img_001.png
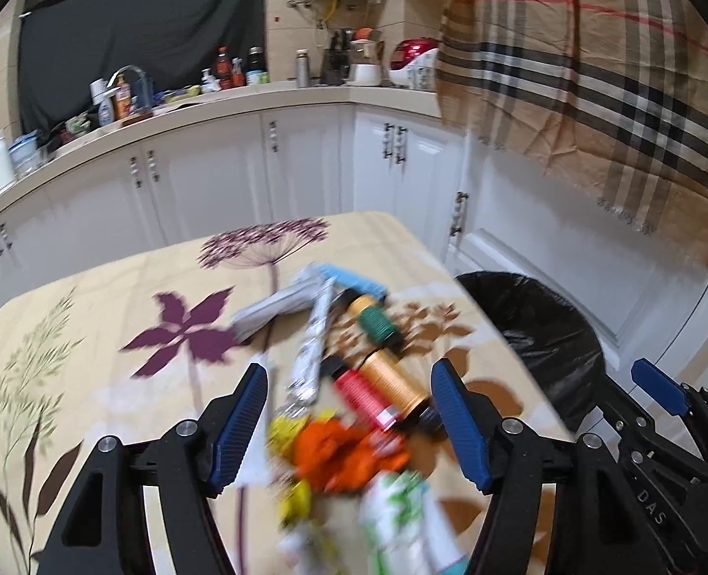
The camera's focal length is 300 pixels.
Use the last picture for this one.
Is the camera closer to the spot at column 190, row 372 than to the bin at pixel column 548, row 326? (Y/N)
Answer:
Y
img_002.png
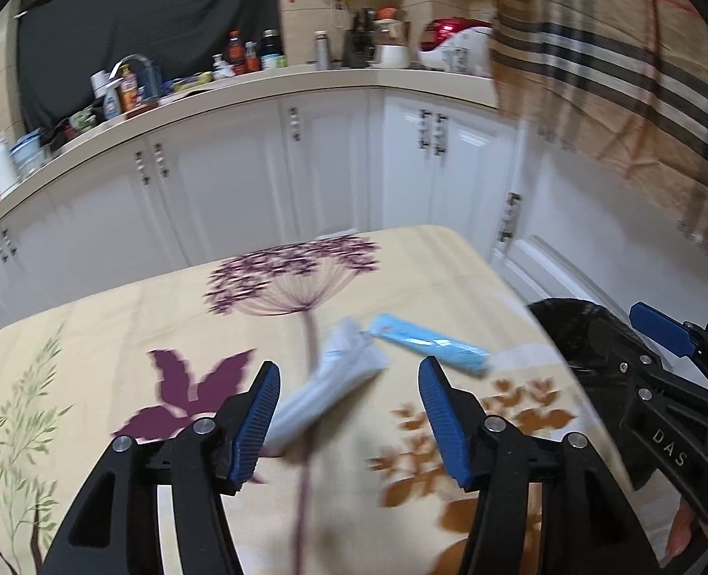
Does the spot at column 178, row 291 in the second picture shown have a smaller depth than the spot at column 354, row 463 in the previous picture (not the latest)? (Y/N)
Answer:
N
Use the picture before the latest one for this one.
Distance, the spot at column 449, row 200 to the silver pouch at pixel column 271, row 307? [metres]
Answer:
0.619
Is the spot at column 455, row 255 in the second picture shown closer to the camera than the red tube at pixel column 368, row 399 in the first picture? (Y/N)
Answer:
N
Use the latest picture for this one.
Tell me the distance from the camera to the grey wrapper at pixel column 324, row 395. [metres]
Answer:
0.151
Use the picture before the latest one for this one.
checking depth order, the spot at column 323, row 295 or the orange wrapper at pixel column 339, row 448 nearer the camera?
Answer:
orange wrapper at pixel column 339, row 448
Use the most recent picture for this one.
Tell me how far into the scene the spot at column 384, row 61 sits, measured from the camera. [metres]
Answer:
0.917
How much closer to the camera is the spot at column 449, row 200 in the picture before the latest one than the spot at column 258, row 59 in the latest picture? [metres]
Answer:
0.363
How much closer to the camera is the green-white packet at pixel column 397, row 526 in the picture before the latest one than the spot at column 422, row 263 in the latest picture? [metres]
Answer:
0.166
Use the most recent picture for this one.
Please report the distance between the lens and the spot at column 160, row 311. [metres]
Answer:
0.243
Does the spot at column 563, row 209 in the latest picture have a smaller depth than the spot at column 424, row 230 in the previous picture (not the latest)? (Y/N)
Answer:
Y
